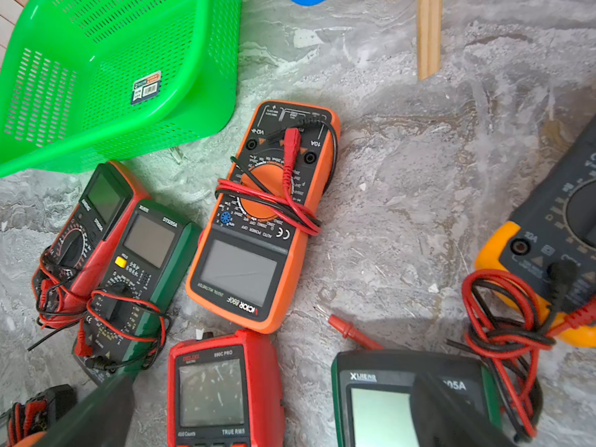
how much distance between gripper fingers and the red multimeter located at (225, 403)
[A] 0.136 metres
[B] 0.062 metres
[C] 0.092 metres
Answer: A
How far do I need to slide sideways to line up with the dark green multimeter located at (373, 417)?
[A] left 0.059 metres
[B] right 0.059 metres
Answer: B
In the camera on the hand, the dark green multimeter located at (373, 417) is how much up or down from the gripper center line?
[A] up 0.091 metres
[B] down 0.091 metres
Answer: B
how far till the fingertips are even with the dark green multimeter located at (373, 417)
[A] 0.032 metres
[B] 0.021 metres
[C] 0.051 metres
Answer: C
